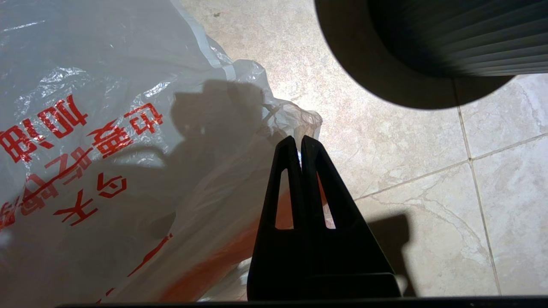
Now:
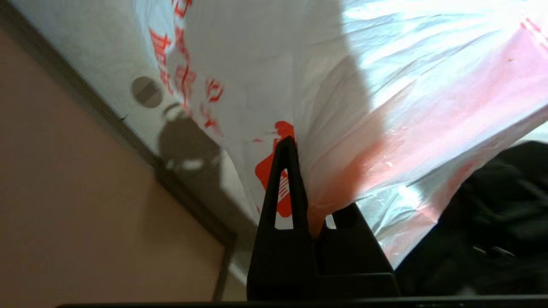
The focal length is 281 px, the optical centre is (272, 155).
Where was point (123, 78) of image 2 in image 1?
out of view
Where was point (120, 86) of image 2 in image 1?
out of view
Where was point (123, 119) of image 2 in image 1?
out of view
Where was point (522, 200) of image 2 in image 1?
out of view
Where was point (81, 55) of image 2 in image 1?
out of view
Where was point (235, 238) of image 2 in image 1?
out of view
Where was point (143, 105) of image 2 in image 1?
out of view
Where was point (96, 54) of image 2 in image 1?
out of view
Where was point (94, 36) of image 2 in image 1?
out of view
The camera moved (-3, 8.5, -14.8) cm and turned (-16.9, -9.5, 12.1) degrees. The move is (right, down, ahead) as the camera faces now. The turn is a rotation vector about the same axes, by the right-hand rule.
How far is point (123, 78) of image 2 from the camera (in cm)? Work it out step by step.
Same point in image 1: out of view, so can't triangulate
Depth ≈ 51.7 cm
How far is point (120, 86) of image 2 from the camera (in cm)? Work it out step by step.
Same point in image 1: out of view, so can't triangulate
Depth ≈ 52.3 cm
